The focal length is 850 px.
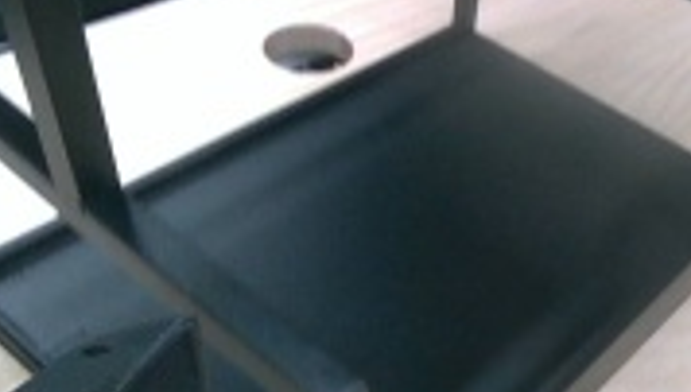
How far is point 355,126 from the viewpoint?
1.323 ft

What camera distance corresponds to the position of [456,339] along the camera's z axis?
0.31 m

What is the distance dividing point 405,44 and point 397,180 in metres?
0.12

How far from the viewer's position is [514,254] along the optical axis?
1.121 feet

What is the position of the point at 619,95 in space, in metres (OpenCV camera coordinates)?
(0.148, -0.056, 0.448)

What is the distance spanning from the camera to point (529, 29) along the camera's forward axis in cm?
49.3

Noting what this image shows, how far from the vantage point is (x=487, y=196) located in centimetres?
36.9

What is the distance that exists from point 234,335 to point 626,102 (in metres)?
0.34

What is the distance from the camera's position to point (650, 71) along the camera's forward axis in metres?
0.47

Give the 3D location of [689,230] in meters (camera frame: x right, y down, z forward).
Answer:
(0.149, 0.014, 0.348)

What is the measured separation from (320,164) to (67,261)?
0.11m

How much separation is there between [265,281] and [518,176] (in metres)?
0.12

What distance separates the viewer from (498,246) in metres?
0.34

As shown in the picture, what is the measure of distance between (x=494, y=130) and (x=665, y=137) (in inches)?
3.28

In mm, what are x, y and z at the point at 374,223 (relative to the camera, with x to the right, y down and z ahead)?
(13, 11, 355)

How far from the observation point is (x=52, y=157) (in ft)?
0.64

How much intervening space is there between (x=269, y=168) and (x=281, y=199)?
0.82 inches

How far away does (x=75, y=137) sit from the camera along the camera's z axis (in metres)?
0.19
